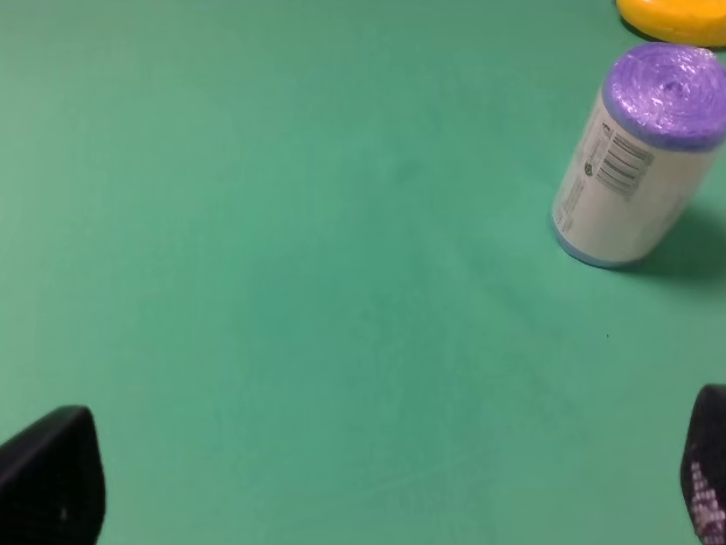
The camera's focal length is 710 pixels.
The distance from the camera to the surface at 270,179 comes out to 17.4 in.
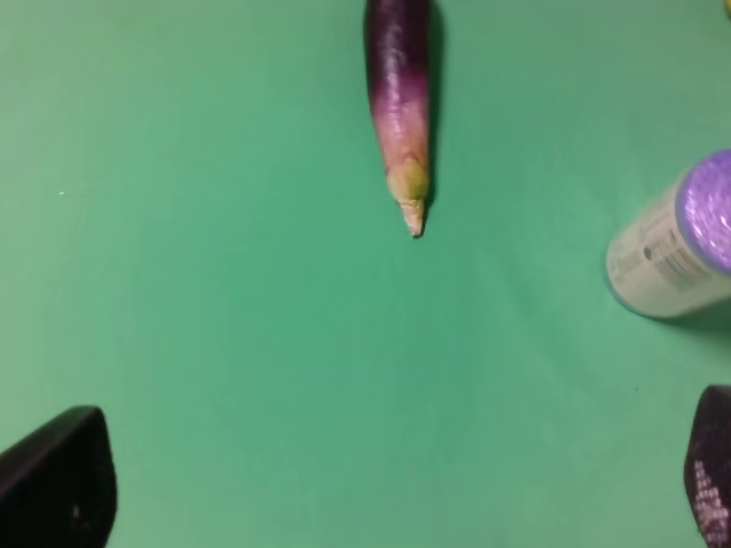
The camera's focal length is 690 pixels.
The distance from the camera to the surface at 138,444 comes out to 15.7 in.
